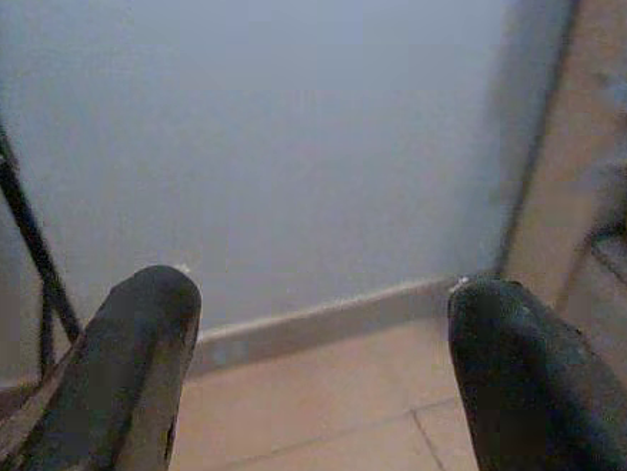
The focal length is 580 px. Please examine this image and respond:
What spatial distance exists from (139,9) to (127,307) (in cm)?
61.3

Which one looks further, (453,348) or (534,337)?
(453,348)

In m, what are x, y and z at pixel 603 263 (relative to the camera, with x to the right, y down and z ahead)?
(0.398, 0.040, 0.824)

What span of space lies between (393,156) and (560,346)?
79.1 centimetres

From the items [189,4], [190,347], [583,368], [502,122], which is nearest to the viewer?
[583,368]

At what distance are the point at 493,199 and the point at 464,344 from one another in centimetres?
91.7

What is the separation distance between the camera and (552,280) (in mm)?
899

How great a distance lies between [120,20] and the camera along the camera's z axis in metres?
0.62

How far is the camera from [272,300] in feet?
3.15

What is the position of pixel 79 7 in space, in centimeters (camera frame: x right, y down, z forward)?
(-24.3, -23.6, 59.3)

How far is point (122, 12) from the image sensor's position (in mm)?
612

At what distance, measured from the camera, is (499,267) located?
3.383ft

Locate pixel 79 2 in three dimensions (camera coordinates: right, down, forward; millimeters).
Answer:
(-241, -240, 589)

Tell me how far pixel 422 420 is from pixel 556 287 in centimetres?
28.8

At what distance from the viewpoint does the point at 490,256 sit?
3.465 feet

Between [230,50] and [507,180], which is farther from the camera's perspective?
[507,180]

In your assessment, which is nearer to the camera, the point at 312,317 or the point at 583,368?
the point at 583,368

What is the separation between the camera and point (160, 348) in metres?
0.07

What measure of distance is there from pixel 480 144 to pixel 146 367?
2.882 feet

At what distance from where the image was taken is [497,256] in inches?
41.01

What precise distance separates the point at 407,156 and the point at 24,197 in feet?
1.70

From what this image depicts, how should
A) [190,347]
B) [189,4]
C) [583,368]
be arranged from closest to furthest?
[583,368] < [190,347] < [189,4]

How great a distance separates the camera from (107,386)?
0.209 feet
